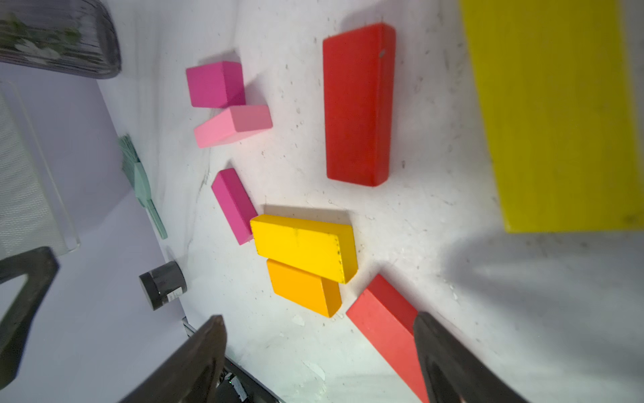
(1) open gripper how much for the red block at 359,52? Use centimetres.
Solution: 3.0
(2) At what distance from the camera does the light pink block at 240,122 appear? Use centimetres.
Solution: 14.0
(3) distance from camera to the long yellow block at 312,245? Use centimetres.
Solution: 14.2
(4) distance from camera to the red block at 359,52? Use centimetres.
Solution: 9.0
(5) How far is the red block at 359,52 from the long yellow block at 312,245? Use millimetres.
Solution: 99
